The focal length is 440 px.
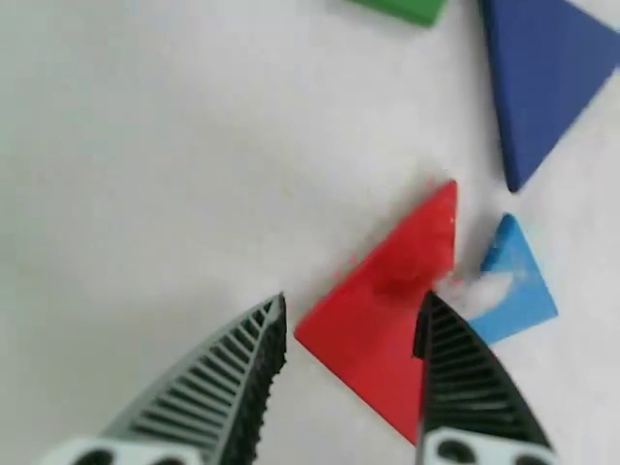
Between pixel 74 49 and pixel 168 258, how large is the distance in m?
0.073

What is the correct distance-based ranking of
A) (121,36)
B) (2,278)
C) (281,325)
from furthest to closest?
(2,278) > (121,36) > (281,325)

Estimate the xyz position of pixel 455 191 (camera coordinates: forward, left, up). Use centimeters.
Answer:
(13.2, -4.4, 1.3)

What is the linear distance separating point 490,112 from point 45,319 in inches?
6.55

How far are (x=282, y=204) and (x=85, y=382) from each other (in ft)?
0.329

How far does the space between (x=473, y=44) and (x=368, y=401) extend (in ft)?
0.383

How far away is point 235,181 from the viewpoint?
0.465 feet

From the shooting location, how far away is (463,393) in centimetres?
8.9

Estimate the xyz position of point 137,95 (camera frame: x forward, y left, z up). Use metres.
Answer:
(0.141, 0.055, 0.044)

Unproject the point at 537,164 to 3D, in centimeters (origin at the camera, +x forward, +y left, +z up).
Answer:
(12.4, -6.4, 2.0)

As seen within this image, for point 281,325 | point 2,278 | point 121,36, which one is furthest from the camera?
point 2,278

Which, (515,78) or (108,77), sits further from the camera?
(108,77)

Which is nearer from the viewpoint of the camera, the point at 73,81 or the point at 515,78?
the point at 515,78

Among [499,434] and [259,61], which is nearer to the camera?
[499,434]

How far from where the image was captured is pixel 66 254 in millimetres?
154

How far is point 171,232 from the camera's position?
5.81 inches

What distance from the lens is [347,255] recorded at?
0.466 ft

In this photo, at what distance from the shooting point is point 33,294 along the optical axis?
0.158 meters

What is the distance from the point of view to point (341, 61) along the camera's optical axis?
0.132 metres

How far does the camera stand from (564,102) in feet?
0.393

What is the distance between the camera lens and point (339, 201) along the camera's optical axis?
0.457ft
